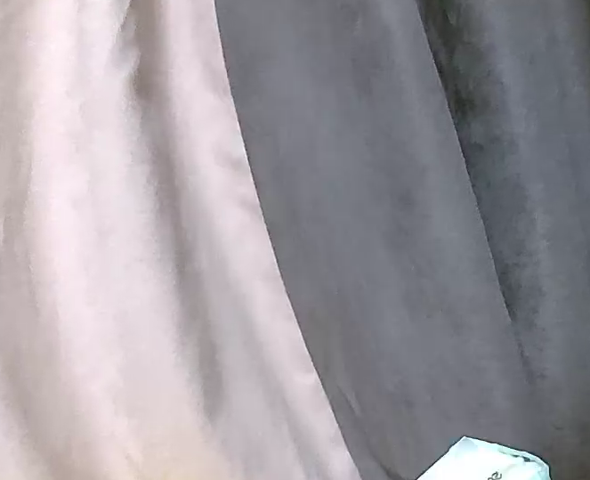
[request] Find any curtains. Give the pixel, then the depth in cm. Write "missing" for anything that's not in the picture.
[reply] (449, 167), 33.0 cm
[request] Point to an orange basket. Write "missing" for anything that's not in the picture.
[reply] missing
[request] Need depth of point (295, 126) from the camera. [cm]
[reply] 39.1
